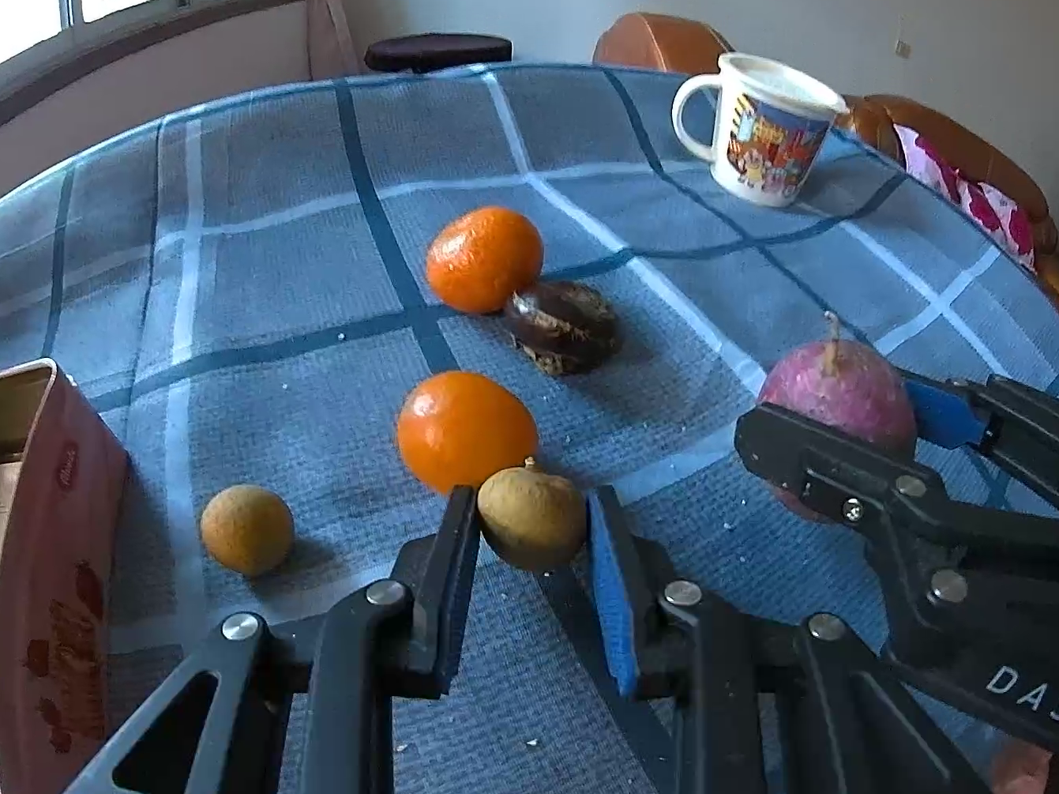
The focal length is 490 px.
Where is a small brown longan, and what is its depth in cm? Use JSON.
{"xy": [533, 522], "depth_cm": 10.5}
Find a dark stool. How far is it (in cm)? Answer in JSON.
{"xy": [438, 52], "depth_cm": 156.8}
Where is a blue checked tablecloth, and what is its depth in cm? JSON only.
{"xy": [271, 273], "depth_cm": 20.4}
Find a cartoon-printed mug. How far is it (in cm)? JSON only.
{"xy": [764, 135], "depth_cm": 27.2}
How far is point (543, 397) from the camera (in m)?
0.173
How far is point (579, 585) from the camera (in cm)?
12.5
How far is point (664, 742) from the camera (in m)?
0.095
